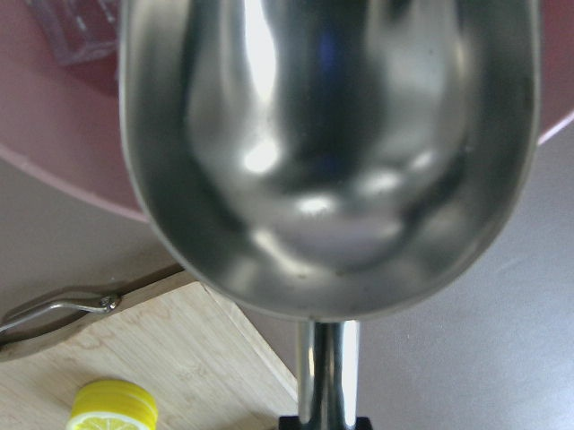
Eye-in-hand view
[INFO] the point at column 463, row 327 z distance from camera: 30 cm
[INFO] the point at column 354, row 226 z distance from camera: 10 cm
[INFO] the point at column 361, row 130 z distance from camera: 10 cm
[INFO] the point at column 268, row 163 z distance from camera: 10 cm
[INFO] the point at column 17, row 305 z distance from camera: 27 cm
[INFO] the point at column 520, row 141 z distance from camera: 10 cm
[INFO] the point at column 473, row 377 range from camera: 33 cm
